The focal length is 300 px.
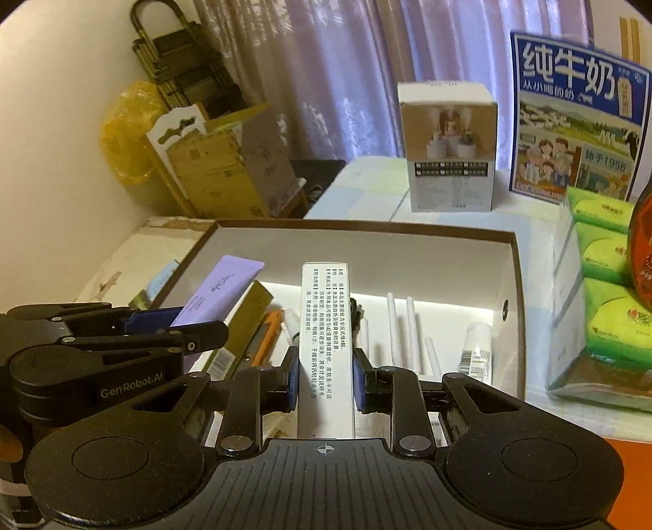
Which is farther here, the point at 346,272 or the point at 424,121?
the point at 424,121

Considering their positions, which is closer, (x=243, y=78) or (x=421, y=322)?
(x=421, y=322)

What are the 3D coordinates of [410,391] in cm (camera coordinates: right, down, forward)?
(2.4, 3.1, 8.1)

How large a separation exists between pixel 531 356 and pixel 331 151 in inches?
63.20

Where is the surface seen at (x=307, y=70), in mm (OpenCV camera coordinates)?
(-91, -1067, 1275)

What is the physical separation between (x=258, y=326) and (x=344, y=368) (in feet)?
0.839

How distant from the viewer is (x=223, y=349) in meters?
0.318

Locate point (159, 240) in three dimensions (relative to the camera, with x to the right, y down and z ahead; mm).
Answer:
(-746, -184, 1220)

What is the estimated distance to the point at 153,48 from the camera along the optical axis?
1.048m

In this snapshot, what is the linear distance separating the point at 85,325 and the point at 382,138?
5.088 ft

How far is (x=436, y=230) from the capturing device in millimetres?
267

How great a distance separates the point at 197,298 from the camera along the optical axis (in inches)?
8.29

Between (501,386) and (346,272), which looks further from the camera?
(501,386)

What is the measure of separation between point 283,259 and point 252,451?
32.9cm

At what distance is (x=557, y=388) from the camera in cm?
21.7

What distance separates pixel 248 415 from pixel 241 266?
0.169 m

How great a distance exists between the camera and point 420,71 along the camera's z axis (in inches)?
40.79

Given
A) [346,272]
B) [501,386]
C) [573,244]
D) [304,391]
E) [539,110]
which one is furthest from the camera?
[539,110]

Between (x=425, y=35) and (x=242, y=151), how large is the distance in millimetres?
887

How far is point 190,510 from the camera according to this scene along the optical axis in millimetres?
36

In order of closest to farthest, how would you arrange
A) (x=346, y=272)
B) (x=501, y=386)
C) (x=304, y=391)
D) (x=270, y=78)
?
(x=304, y=391), (x=346, y=272), (x=501, y=386), (x=270, y=78)

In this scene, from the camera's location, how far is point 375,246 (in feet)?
1.008

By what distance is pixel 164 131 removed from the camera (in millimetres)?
1083
